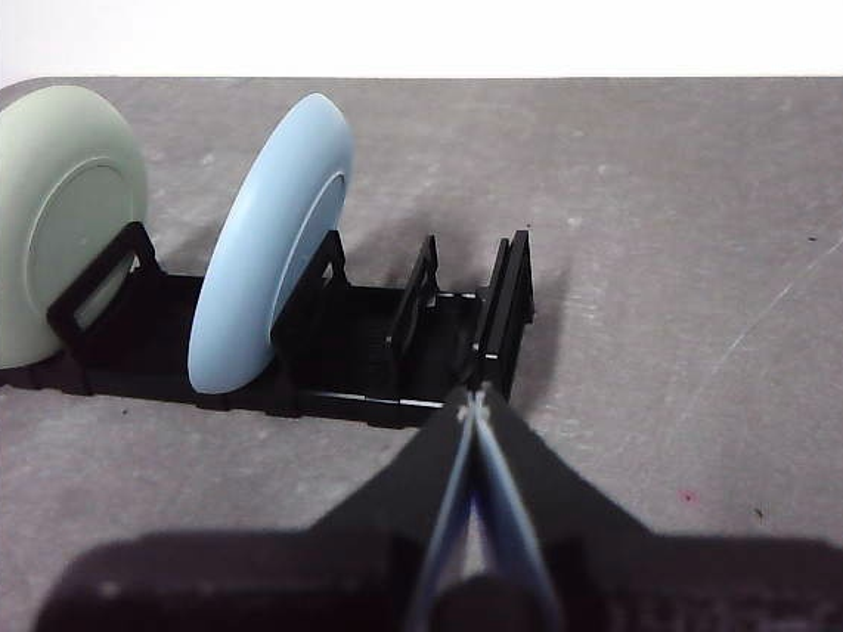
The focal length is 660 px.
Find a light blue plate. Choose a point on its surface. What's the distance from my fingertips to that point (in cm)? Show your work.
Where the fingertips would meet: at (474, 404), depth ≈ 13.4 cm
Light blue plate: at (291, 197), depth ≈ 34.8 cm
Ahead = object depth - fingertip depth = 34.8 - 13.4 = 21.4 cm
Right of the fingertips ≈ -9.6 cm
Down from the fingertips ≈ -6.7 cm
Total distance = √(ahead² + right² + down²) = √(21.4² + (-9.6)² + (-6.7)²) = 24.4 cm
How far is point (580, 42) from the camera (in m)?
0.770
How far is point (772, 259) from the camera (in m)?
0.515
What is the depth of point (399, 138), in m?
0.719
